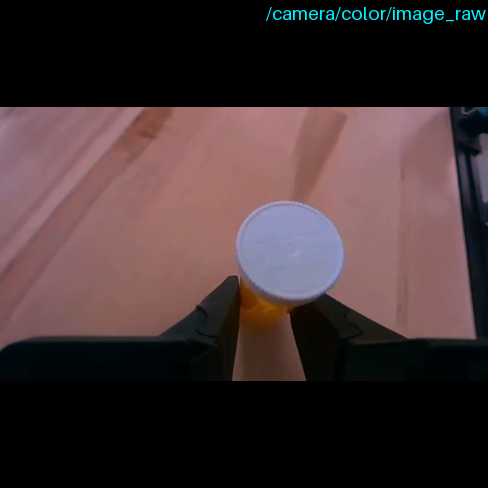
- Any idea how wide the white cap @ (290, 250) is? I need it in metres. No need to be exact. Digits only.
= 0.03
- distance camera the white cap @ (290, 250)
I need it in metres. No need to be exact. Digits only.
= 0.07
